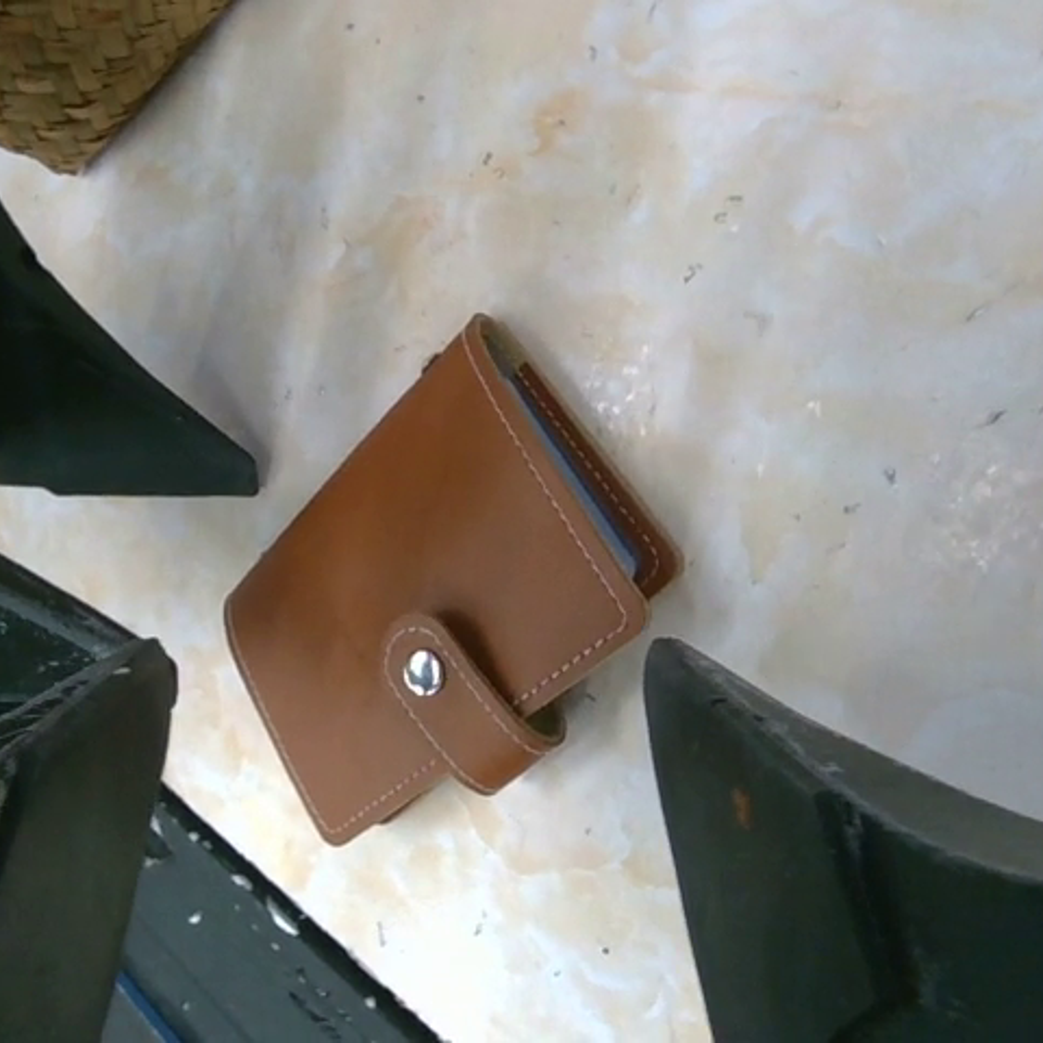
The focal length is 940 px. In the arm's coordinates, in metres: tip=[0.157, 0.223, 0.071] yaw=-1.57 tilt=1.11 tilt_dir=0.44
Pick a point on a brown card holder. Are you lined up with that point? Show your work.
Brown card holder: pixel (474, 559)
Where the gripper would land if lowered vertically: (559, 647)
Gap right in the image ~ -0.019 m
Gap up in the image ~ 0.018 m
Image right, in the arm's axes = (cos(yaw), sin(yaw)) = (cos(-1.57), sin(-1.57)) = (0.001, -1.000)
Image up, in the arm's axes = (-sin(yaw), cos(yaw)) = (1.000, 0.001)
Move = gap right * image right + gap up * image up = -0.019 * (0.001, -1.000) + 0.018 * (1.000, 0.001) = (0.018, 0.019) m
Target = tip + move = (0.157, 0.223) + (0.018, 0.019) = (0.175, 0.242) m
Length of the move = sqrt(0.018**2 + 0.019**2) = 0.026 m
Lined up (within 0.02 m)? 0.026 >= 0.02, so no
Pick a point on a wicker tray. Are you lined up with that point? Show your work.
Wicker tray: pixel (44, 66)
Where the gripper would land if lowered vertically: (559, 647)
Gap right in the image ~ -0.154 m
Gap up in the image ~ 0.163 m
Image right, in the arm's axes = (cos(yaw), sin(yaw)) = (cos(-1.57), sin(-1.57)) = (0.001, -1.000)
Image up, in the arm's axes = (-sin(yaw), cos(yaw)) = (1.000, 0.001)
Move = gap right * image right + gap up * image up = -0.154 * (0.001, -1.000) + 0.163 * (1.000, 0.001) = (0.163, 0.154) m
Target = tip + move = (0.157, 0.223) + (0.163, 0.154) = (0.320, 0.377) m
Length of the move = sqrt(0.163**2 + 0.154**2) = 0.224 m
Lined up (within 0.02 m)? 0.224 >= 0.02, so no
